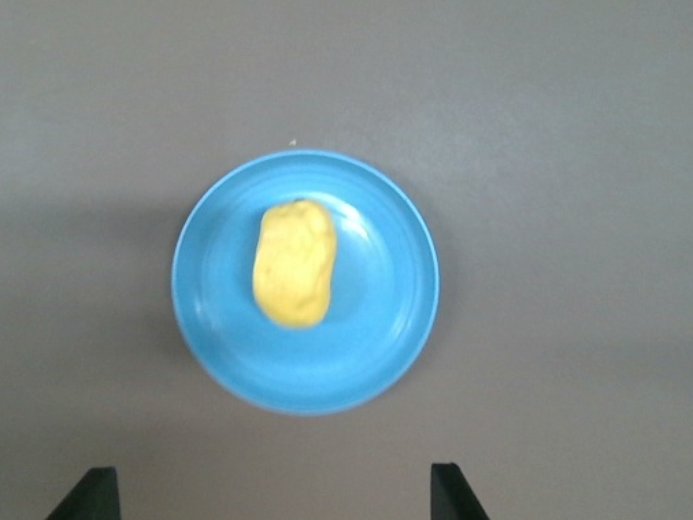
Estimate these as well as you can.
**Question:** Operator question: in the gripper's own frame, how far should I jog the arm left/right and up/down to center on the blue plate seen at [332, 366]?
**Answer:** 0.030 m right / 0.035 m down

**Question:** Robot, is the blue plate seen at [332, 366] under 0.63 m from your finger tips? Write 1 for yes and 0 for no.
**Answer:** 1

